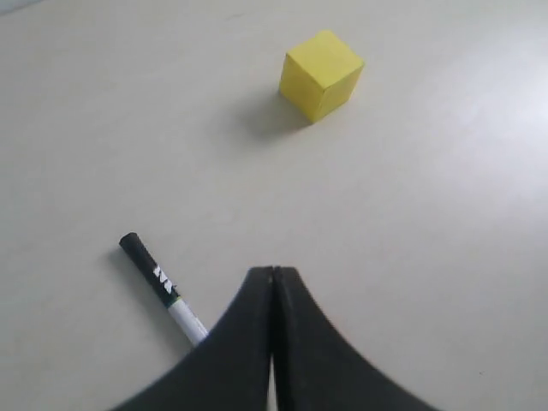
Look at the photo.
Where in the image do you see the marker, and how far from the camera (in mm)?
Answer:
(158, 277), 370 millimetres
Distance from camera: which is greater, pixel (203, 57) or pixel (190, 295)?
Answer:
pixel (203, 57)
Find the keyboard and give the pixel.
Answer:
not found
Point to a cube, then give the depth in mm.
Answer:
(323, 74), 440 millimetres
